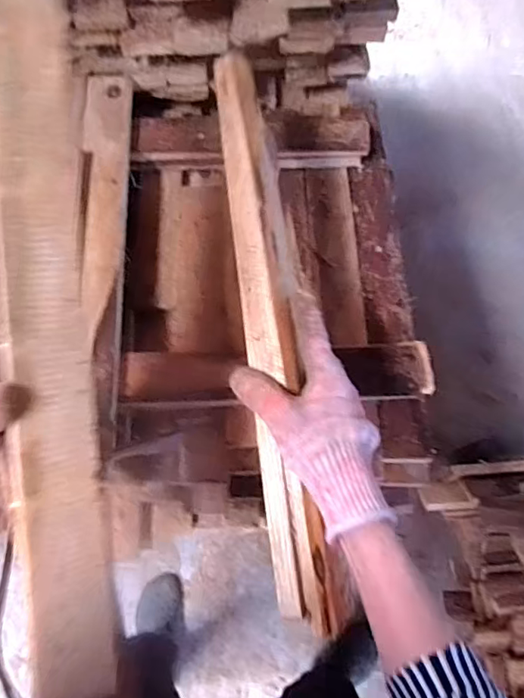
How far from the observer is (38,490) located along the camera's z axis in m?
0.34

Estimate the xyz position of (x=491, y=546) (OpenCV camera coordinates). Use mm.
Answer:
(407, 352, 996)

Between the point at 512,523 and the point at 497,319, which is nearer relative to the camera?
the point at 512,523

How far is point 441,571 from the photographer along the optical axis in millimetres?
1258

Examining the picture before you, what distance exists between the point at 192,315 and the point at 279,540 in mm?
280

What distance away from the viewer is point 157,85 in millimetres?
667

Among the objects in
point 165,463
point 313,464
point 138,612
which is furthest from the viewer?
point 138,612

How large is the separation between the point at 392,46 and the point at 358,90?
9.51 inches

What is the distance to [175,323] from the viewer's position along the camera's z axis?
0.61 m

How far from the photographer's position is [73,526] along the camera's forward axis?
1.154 ft

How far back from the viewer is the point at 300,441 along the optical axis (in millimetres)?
388

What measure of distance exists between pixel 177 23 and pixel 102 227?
26.6 cm

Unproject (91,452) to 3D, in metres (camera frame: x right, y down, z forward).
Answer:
(-0.117, 0.070, 0.356)

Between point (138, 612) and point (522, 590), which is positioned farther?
point (138, 612)

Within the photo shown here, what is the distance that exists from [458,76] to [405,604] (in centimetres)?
192.7

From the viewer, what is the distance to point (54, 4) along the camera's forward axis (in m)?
0.33

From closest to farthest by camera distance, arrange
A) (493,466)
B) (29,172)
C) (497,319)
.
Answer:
(29,172) < (493,466) < (497,319)

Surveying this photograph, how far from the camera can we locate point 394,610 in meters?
0.37

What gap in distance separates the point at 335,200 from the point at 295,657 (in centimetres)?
99.9

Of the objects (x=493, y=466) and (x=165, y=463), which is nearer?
(x=165, y=463)

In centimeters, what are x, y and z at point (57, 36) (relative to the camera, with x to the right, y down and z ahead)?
(-13.7, -20.9, 33.5)

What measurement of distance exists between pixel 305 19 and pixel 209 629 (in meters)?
1.19

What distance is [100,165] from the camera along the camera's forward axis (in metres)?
0.60
